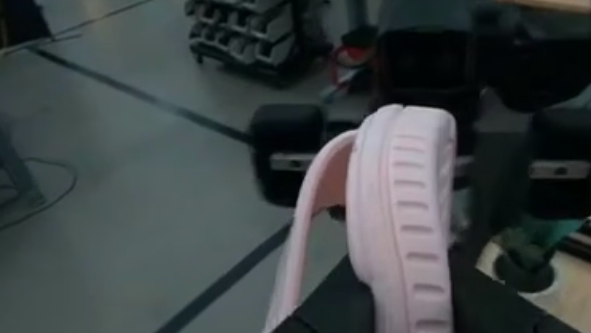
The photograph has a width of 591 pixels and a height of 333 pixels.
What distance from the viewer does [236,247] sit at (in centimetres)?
221.0

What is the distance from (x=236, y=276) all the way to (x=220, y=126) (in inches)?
47.47

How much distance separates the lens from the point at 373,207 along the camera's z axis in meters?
0.093

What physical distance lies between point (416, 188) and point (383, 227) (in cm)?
1.1

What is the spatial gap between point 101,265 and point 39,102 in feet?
6.307

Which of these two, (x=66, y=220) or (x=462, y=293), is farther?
(x=66, y=220)

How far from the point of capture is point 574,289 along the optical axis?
69.0cm

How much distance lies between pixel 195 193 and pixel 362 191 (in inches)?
99.94

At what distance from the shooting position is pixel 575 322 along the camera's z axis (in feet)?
2.126

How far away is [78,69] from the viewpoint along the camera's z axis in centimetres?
412.6

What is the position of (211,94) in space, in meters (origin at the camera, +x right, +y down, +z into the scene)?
(-0.530, -0.457, 3.423)

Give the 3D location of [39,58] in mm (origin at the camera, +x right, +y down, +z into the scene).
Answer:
(-2050, -868, 4447)

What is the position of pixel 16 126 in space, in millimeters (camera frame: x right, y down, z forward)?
(-1750, -247, 3486)

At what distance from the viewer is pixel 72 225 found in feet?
8.362

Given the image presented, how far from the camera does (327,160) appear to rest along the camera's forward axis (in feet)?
0.526

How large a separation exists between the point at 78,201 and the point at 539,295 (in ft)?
8.223

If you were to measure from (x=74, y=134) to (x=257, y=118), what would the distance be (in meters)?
3.273

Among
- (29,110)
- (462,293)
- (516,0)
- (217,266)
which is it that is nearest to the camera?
(462,293)

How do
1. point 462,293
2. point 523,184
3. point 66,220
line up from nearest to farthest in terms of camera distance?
point 462,293 → point 523,184 → point 66,220

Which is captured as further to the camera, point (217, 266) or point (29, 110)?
point (29, 110)

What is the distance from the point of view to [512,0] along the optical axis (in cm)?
181.7

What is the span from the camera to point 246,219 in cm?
235.5
